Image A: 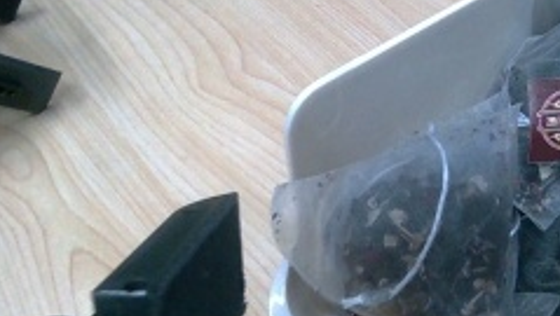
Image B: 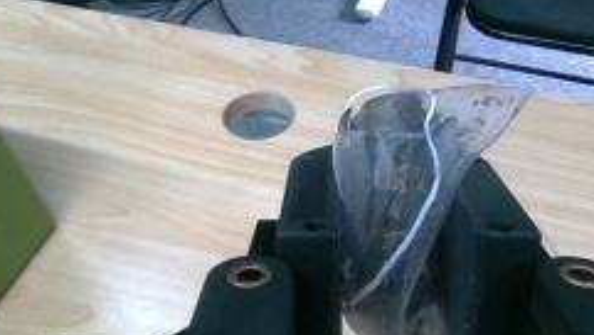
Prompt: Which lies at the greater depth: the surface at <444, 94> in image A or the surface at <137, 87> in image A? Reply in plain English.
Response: Between the surface at <444, 94> in image A and the surface at <137, 87> in image A, the object deeper in the scene is the surface at <137, 87> in image A.

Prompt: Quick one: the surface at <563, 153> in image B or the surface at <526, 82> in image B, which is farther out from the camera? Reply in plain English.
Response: When the surface at <526, 82> in image B and the surface at <563, 153> in image B are compared by camera distance, the farther is the surface at <526, 82> in image B.

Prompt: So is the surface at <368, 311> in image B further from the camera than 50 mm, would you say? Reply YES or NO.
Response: YES

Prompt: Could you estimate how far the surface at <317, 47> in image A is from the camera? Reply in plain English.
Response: The range from the camera to the surface at <317, 47> in image A is 300 mm.

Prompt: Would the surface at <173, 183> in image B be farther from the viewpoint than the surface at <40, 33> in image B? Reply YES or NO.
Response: NO

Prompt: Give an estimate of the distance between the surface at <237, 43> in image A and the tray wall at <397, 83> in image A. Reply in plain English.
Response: The estimated distance from the tray wall at <397, 83> in image A to the surface at <237, 43> in image A is 203 mm.

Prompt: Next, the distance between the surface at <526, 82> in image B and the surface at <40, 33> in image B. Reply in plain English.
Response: The surface at <526, 82> in image B and the surface at <40, 33> in image B are 1181 mm apart.

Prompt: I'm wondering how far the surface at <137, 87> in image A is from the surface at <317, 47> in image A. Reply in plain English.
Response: The segment joining the surface at <317, 47> in image A and the surface at <137, 87> in image A has a length of 101 mm.

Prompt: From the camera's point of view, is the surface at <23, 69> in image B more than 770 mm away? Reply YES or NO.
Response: NO

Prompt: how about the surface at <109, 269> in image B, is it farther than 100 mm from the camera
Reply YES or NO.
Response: YES

